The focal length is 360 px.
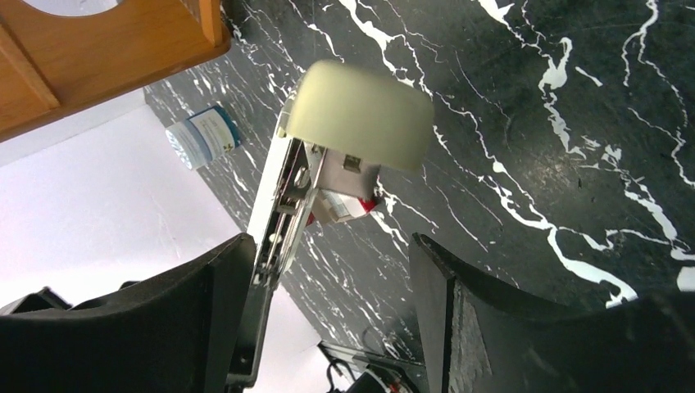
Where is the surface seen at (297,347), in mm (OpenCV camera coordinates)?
(-121, 350, 840)

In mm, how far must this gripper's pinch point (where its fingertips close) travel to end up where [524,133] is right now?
106

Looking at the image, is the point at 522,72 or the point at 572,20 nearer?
the point at 572,20

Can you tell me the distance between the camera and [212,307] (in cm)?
10.4

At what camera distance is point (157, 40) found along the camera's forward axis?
30.5cm

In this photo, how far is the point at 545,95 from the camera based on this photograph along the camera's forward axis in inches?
5.93

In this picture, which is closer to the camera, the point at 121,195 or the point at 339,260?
the point at 339,260

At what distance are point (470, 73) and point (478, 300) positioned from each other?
13.0 centimetres

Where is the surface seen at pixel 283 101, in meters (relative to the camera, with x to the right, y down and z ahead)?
(-0.059, -0.092, 0.329)

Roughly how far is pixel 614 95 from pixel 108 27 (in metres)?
0.356

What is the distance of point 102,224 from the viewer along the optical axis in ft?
2.542

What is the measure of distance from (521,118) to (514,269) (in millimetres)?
103

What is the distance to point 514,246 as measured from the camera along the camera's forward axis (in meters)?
0.213

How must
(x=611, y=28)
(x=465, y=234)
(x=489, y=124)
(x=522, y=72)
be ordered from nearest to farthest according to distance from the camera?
(x=611, y=28)
(x=522, y=72)
(x=489, y=124)
(x=465, y=234)

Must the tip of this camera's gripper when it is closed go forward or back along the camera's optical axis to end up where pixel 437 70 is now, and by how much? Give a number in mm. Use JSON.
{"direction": "forward", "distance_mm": 35}

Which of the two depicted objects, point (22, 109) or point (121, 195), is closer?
point (22, 109)

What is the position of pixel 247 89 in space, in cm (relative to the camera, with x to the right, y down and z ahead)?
(-10.7, -11.7, 37.6)

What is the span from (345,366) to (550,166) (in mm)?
700

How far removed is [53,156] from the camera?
778mm

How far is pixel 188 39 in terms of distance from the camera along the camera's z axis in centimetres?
31.4

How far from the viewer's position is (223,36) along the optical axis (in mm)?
322

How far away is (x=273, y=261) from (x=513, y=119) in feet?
0.471

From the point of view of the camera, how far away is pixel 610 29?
122mm

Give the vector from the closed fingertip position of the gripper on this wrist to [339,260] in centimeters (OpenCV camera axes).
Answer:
(-0.3, 5.9, 30.0)

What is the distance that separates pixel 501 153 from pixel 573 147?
3.5cm

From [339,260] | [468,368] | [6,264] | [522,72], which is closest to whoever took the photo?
[468,368]

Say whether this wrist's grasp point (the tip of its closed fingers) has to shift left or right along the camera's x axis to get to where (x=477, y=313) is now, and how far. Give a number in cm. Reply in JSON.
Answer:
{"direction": "right", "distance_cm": 3.5}
